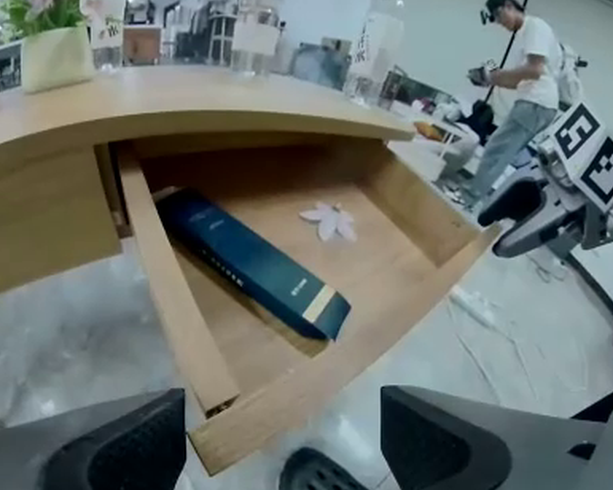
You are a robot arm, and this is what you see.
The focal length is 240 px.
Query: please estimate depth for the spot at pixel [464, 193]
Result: 1.549 m
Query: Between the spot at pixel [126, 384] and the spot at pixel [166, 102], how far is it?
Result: 0.474 m
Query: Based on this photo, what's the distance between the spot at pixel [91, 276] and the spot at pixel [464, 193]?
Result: 2.007 m
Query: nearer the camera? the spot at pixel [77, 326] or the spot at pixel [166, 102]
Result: the spot at pixel [166, 102]
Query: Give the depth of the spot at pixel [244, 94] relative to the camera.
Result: 0.210 m
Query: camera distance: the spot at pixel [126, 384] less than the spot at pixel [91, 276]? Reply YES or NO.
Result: YES
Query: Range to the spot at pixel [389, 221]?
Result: 0.335 m
